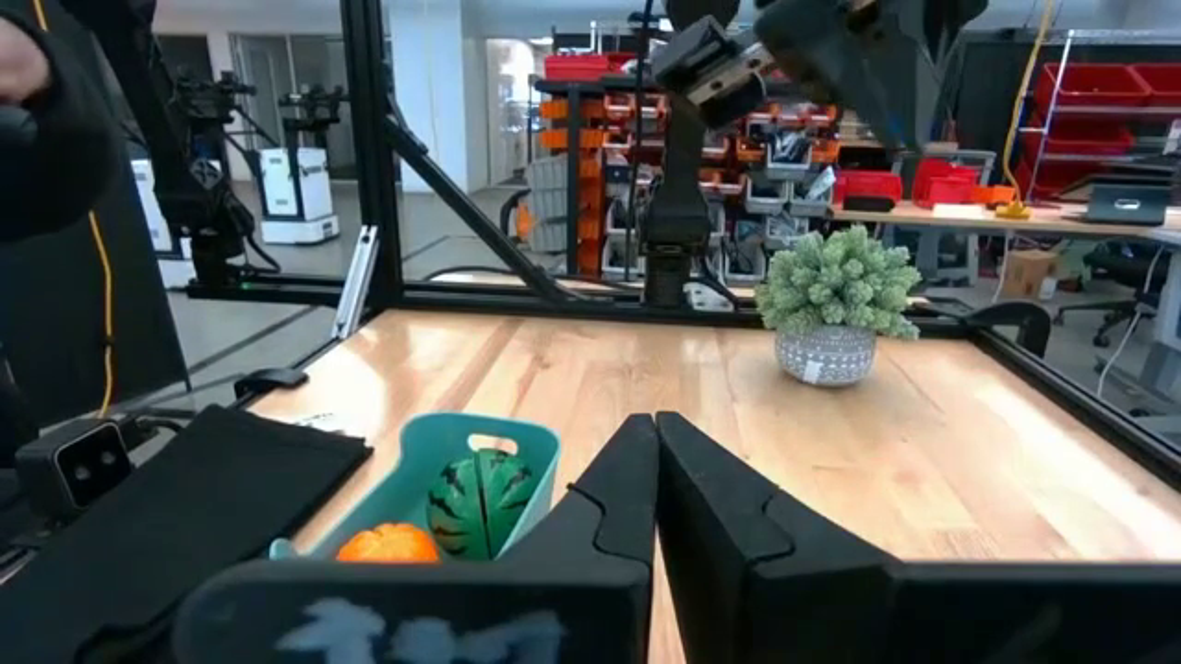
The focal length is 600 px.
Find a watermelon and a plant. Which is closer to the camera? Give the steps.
Watermelon: pixel (486, 486), depth ≈ 31.7 cm
Plant: pixel (842, 279), depth ≈ 51.4 cm
Compare the depths: 31.7 < 51.4
Closer: watermelon
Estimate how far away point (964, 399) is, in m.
0.543
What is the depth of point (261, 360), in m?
2.599
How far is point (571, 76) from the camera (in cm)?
237.3
